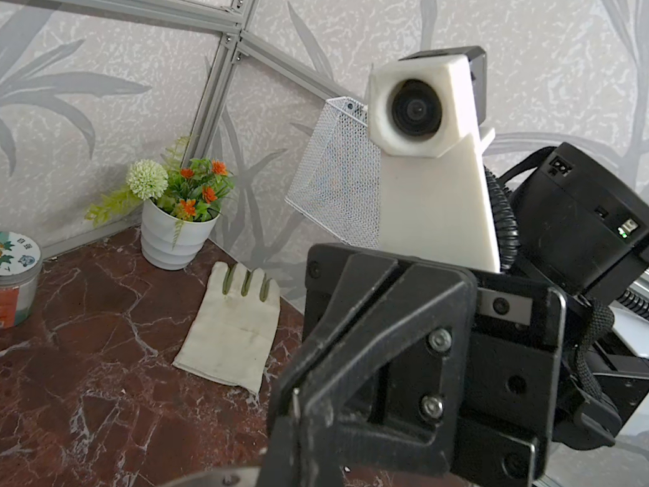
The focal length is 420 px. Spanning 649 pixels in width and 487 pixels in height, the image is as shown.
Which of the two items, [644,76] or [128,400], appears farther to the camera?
[644,76]

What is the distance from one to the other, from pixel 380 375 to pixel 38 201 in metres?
0.645

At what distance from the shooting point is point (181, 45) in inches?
26.61

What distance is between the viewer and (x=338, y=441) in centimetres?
11.9

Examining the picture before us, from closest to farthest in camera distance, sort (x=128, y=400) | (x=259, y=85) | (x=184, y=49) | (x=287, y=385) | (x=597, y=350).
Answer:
(x=287, y=385) → (x=597, y=350) → (x=128, y=400) → (x=184, y=49) → (x=259, y=85)

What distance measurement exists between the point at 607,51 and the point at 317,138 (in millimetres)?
423

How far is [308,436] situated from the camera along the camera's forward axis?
0.089 m

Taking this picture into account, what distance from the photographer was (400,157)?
0.162m

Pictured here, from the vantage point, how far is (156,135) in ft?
2.473

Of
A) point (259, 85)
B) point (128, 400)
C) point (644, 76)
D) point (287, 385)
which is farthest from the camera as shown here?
point (259, 85)

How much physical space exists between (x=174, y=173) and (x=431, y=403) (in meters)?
0.620

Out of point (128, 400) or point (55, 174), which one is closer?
point (128, 400)

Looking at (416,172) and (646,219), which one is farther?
(646,219)

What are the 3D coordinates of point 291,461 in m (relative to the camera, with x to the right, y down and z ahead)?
(-0.007, 0.037, 0.082)

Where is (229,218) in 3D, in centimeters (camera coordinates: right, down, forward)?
(-20.7, -5.2, 89.8)

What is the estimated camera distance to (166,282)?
2.328 ft

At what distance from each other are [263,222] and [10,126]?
0.466 m

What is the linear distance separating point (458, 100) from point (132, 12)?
562 mm

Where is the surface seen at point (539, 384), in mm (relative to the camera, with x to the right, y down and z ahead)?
(72, 44, 152)

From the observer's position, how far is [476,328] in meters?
0.168

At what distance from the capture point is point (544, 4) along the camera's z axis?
22.97 inches

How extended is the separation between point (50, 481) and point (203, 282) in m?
0.361

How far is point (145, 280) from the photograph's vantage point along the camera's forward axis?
2.275 feet
